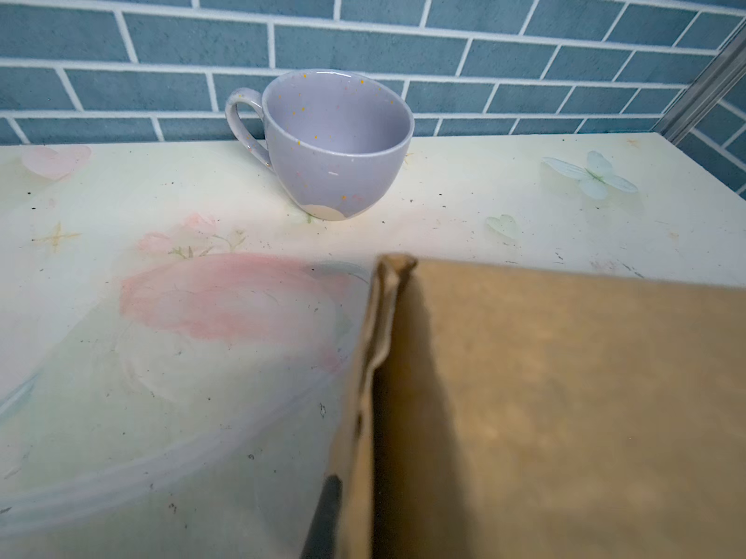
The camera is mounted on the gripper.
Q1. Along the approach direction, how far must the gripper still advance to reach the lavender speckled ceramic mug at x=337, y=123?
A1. That'd be 28 centimetres.

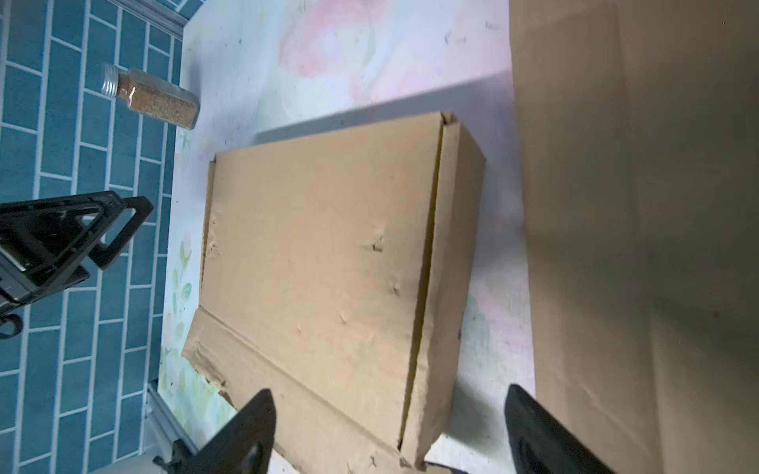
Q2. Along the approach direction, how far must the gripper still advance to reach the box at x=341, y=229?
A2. That'd be 9 centimetres.

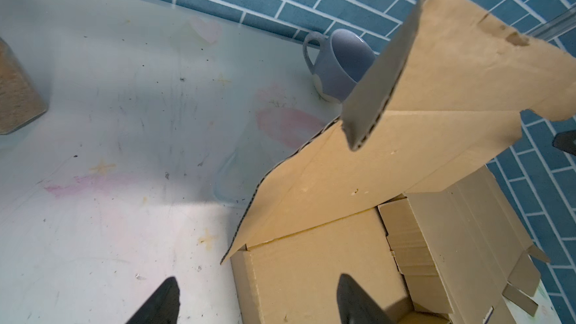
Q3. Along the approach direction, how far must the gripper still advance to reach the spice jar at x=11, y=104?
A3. That'd be 14 centimetres.

